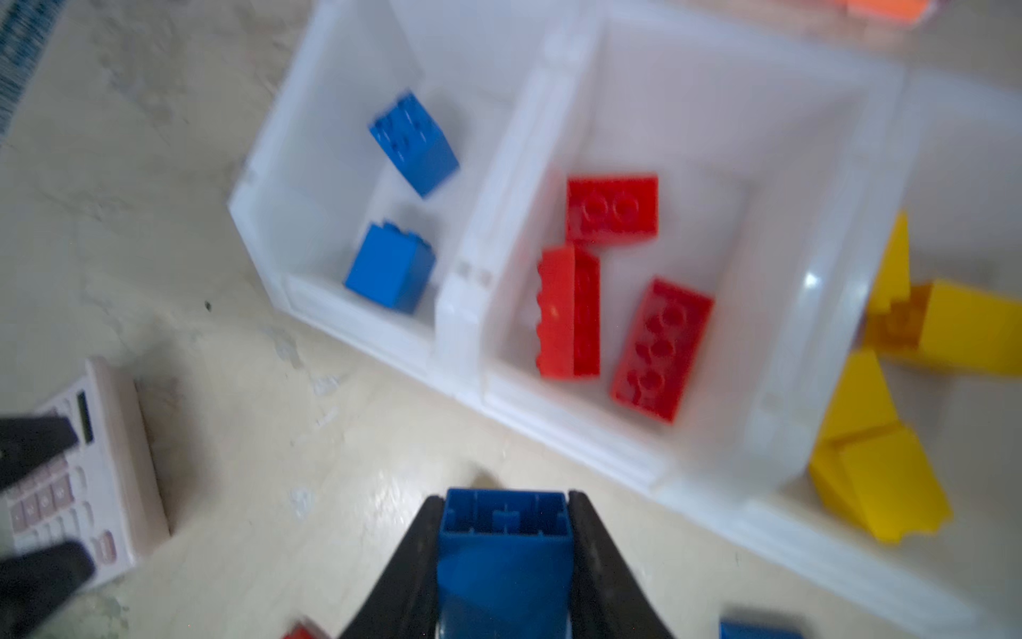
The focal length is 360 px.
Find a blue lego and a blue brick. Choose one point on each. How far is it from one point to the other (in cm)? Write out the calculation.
Blue lego: at (406, 131), depth: about 20.0 cm
Blue brick: at (388, 276), depth: about 20.1 cm
Offset in the image plane: about 7.6 cm
Depth offset = 20.1 - 20.0 = 0.1 cm
Straight-line distance = sqrt(offset in the image plane^2 + depth offset^2) = sqrt(7.6^2 + 0.1^2) = 7.6 cm
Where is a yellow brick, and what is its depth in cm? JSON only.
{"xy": [892, 283], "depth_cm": 16.2}
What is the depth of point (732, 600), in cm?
19.1
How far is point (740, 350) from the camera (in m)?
0.142
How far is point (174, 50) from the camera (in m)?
0.286
